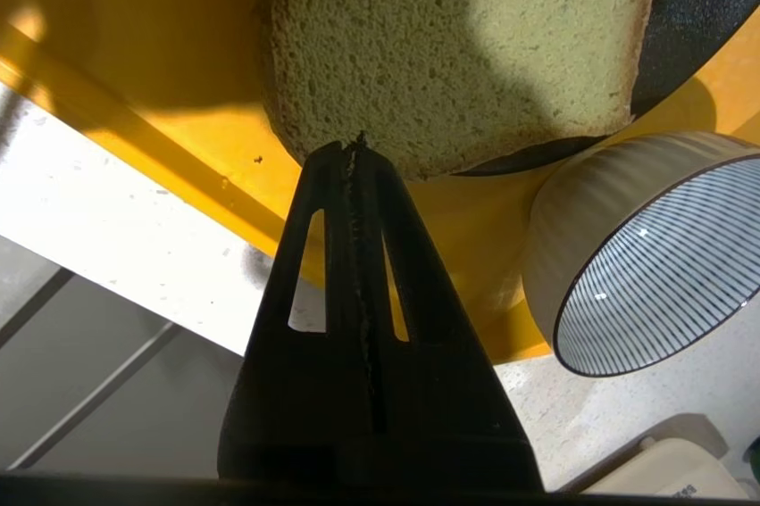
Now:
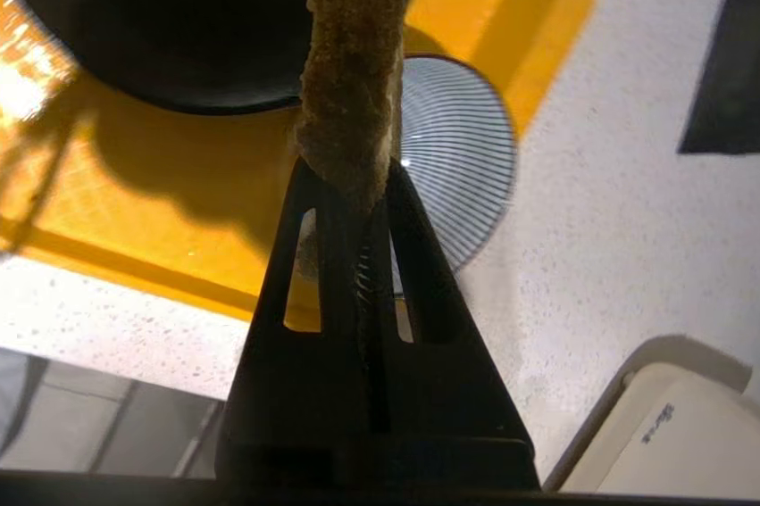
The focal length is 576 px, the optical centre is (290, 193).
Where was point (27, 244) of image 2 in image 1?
[237, 212]
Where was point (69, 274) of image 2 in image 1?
[250, 247]
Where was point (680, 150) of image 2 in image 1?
out of view
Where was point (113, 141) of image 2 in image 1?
hidden
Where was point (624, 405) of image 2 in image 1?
[640, 468]
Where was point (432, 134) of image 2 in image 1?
[689, 214]
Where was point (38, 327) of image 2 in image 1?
[189, 292]
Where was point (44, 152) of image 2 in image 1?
hidden
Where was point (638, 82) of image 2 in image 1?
out of view
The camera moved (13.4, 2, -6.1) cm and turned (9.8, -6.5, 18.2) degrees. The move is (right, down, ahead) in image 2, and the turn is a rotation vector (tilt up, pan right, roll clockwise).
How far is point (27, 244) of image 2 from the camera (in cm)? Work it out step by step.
Match in image 1: (237, 212)
Lens distortion: small
Without the rotation = (237, 212) rotated by (-9.8, 6.5, -18.2) degrees = (326, 316)
Parallax in x = 326 - 27 = 299 px
Pixels from centre = 326 - 290 = 36 px
Depth = (focal length * move right - pixels from centre * move ahead) / parallax = (576 * 13.4 - 36 * (-6.1)) / 299 = (7718.4 - (-219.6)) / 299 = 7938 / 299 = 26.5 cm
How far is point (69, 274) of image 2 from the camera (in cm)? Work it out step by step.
Match in image 1: (250, 247)
Lens distortion: small
Without the rotation = (250, 247) rotated by (-9.8, 6.5, -18.2) degrees = (350, 347)
Parallax in x = 350 - 69 = 281 px
Pixels from centre = 350 - 290 = 60 px
Depth = (focal length * move right - pixels from centre * move ahead) / parallax = (576 * 13.4 - 60 * (-6.1)) / 281 = (7718.4 - (-366)) / 281 = 8084.4 / 281 = 28.8 cm
